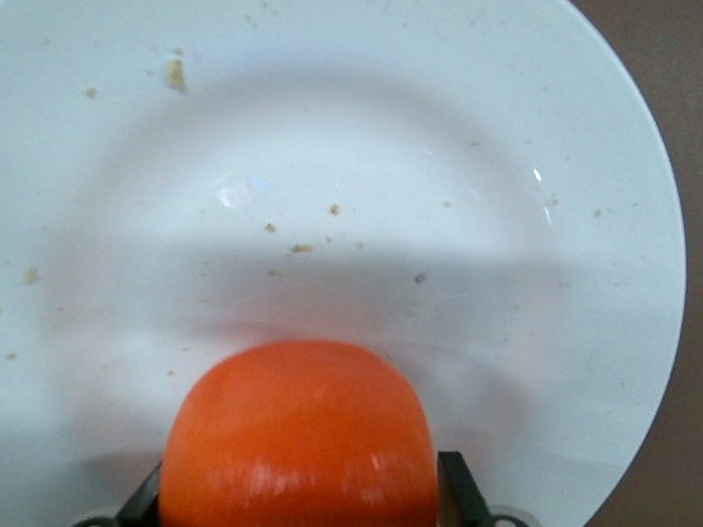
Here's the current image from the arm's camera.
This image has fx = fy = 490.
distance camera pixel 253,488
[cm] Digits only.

11.2

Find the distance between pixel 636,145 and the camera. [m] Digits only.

0.136

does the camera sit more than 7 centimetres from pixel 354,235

Yes

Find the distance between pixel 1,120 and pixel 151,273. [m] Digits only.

0.055

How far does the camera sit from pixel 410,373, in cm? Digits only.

17.3

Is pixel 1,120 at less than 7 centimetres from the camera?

No

